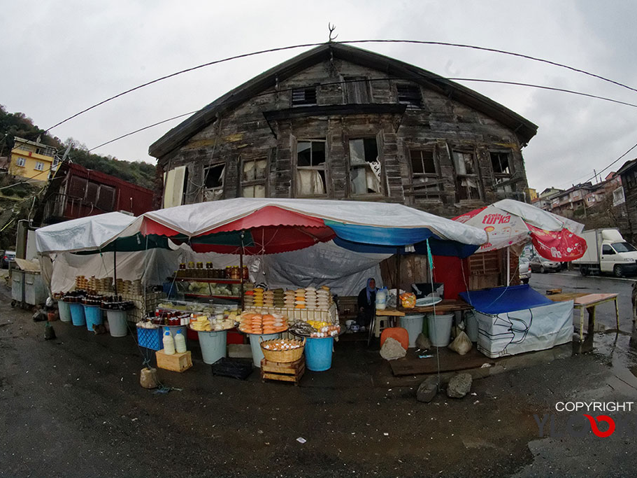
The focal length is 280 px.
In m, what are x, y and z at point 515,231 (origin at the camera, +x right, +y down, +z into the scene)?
(4.79, -0.19, 6.61)

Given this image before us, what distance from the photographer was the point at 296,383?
5236 mm

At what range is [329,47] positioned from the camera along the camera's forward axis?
12033 millimetres

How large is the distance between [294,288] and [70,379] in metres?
5.09

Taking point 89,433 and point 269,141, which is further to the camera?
point 269,141

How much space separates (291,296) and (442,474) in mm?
4449

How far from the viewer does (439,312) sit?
270 inches

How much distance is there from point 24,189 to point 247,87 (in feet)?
145

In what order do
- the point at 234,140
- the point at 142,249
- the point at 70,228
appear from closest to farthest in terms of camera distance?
the point at 70,228 < the point at 142,249 < the point at 234,140

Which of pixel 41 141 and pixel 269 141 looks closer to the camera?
pixel 269 141

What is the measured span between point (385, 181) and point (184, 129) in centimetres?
879

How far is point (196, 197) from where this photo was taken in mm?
11819

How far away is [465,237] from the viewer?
5794 millimetres

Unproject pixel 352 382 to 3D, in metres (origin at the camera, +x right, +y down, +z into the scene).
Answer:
(0.66, 2.72, 5.32)

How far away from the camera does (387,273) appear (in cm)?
946

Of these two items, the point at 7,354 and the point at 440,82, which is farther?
the point at 440,82

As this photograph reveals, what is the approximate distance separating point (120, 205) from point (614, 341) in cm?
2845

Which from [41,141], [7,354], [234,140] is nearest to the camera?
[7,354]

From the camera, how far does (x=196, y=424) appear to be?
13.4 ft

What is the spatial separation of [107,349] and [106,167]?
5481 cm

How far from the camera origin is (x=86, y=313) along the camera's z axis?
928 centimetres

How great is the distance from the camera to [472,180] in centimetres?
1098

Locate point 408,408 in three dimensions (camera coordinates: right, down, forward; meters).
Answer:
(1.42, 2.66, 4.37)
